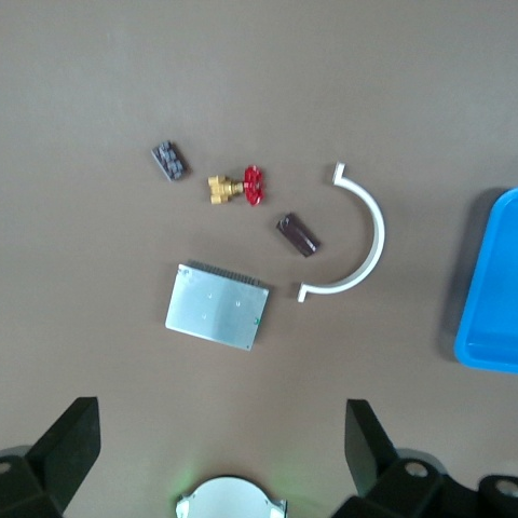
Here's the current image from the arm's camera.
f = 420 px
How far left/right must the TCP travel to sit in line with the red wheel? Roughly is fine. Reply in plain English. About 16 mm right, I think.
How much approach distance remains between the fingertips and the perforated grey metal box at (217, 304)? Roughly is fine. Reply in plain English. The perforated grey metal box: 429 mm.
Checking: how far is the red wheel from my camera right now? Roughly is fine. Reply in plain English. Somewhere near 540 mm.
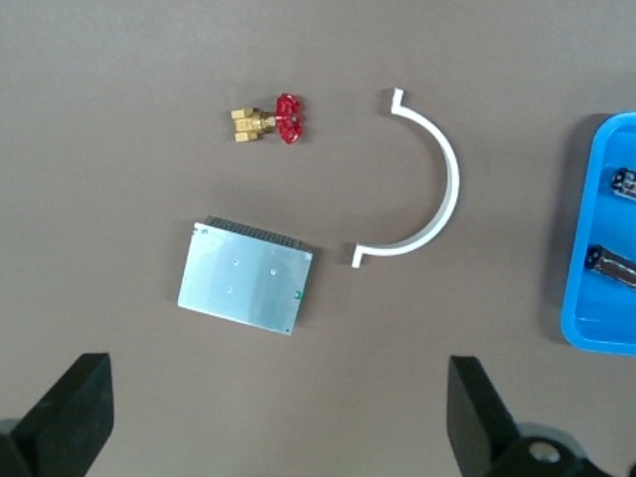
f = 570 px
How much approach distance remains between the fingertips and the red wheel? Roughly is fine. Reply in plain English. The red wheel: 425 mm.
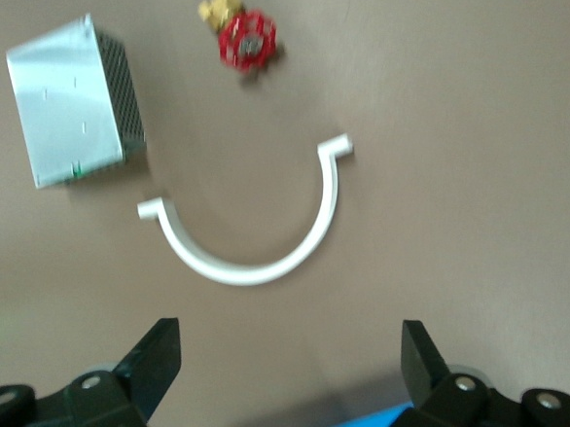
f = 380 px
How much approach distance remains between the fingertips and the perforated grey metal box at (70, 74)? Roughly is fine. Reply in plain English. The perforated grey metal box: 186 mm.
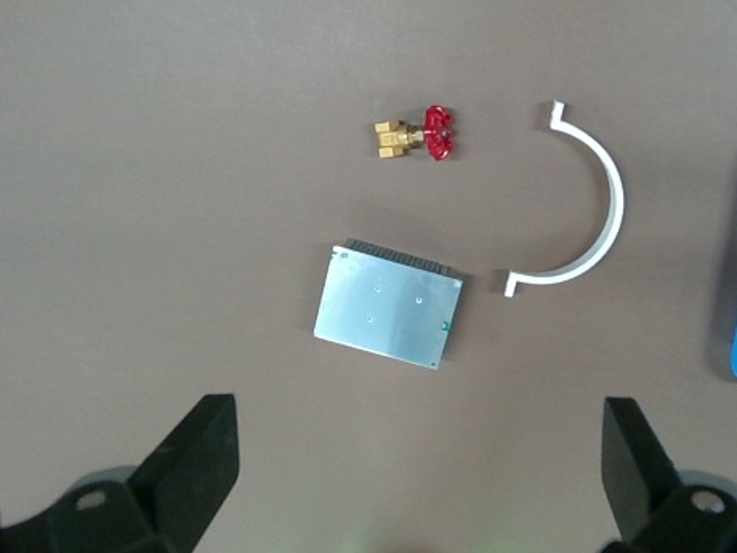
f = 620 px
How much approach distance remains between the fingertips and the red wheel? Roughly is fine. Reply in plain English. The red wheel: 421 mm.
